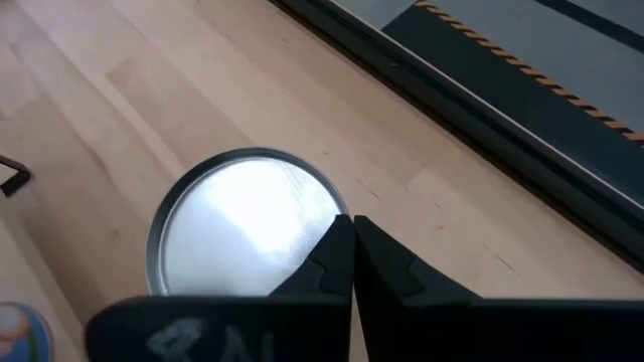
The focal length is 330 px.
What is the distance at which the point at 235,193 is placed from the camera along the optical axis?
0.346ft

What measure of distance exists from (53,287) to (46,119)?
163mm

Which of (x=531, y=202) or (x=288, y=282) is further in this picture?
(x=531, y=202)

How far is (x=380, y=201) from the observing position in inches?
8.48

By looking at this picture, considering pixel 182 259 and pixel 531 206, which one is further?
pixel 531 206

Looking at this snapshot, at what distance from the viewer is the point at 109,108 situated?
0.266 meters

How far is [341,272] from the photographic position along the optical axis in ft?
0.223

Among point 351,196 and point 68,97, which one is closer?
point 351,196

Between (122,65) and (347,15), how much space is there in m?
0.199

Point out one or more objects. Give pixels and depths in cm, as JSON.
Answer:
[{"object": "silvery lid", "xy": [240, 226], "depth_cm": 10.3}]

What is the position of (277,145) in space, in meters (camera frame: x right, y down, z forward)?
(-0.032, -0.026, 0.238)

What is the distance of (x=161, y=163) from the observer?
0.790 ft

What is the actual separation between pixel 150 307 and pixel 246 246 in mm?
70

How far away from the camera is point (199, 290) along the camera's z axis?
0.101 m

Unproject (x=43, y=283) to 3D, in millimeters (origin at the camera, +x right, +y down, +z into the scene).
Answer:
(-149, 55, 173)

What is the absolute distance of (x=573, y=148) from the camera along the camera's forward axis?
20.2cm

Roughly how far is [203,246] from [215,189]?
0.061 feet

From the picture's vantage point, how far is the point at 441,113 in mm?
230
